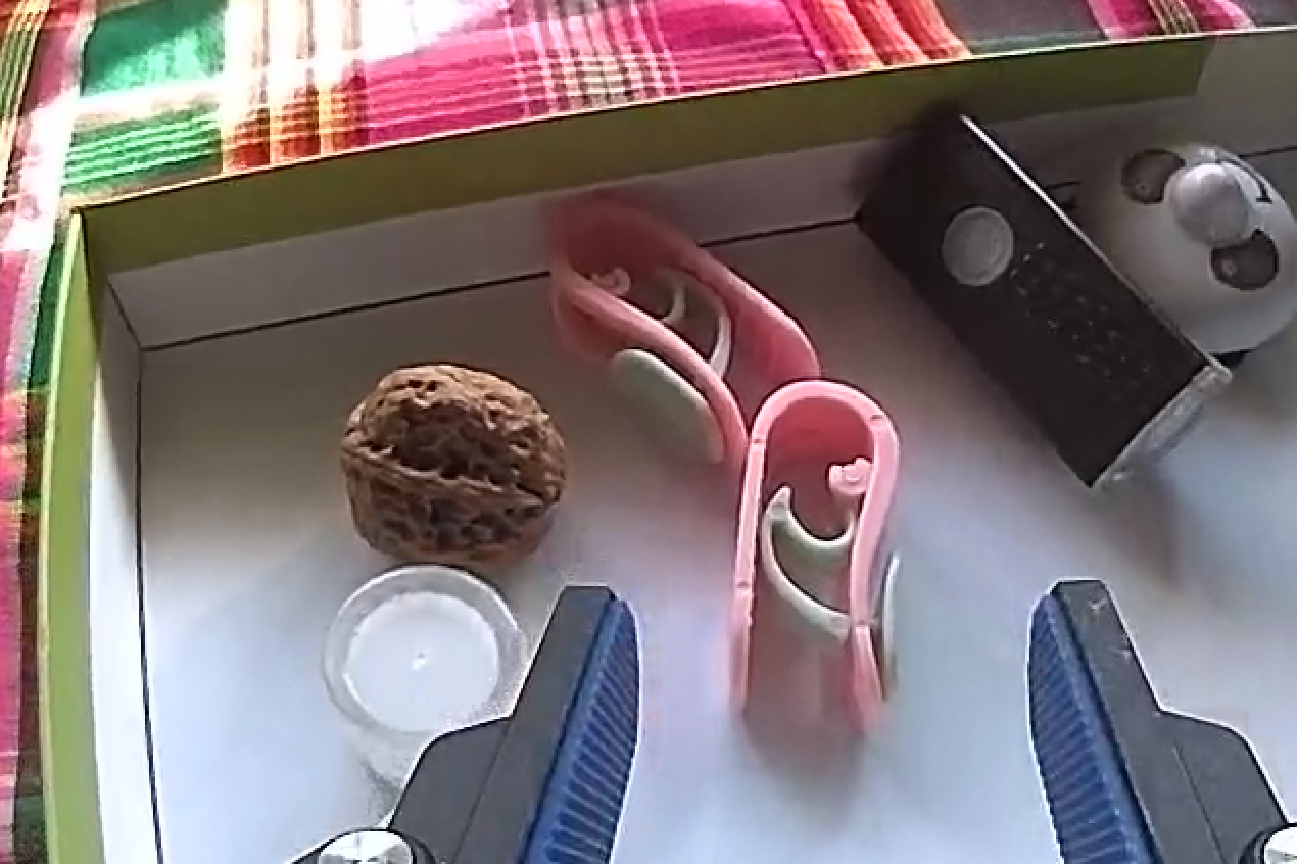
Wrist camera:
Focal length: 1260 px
Would cropping away the left half of this picture keep the brown walnut-like ball in view? Answer: no
Suppose the pink clip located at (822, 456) is dragged straight away from the brown walnut-like ball. Which way does it move in the camera's view, right or left? Answer: right
